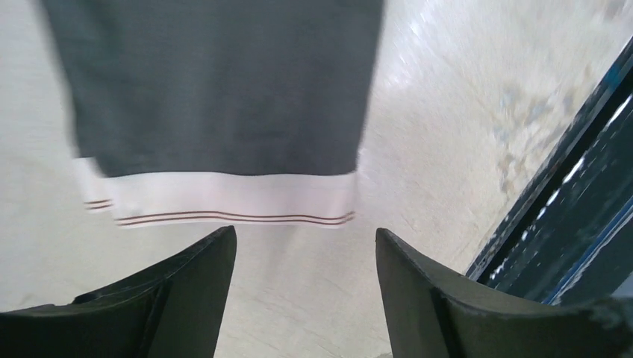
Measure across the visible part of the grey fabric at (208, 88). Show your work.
Actual size ≈ 16.3 cm
Endpoints: (70, 88), (368, 88)
Size in pixels = 368 − 70 = 298 px
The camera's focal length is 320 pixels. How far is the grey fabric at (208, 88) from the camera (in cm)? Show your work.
Distance from the camera = focal length × actual size / size in pixels = 320 × 16.3 / 298 = 17.5 cm
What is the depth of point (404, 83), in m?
0.192
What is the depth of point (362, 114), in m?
0.195
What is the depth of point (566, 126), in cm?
21.5
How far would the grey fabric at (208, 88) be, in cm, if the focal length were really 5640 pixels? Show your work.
Distance from the camera = focal length × actual size / size in pixels = 5640 × 16.3 / 298 = 308.5 cm
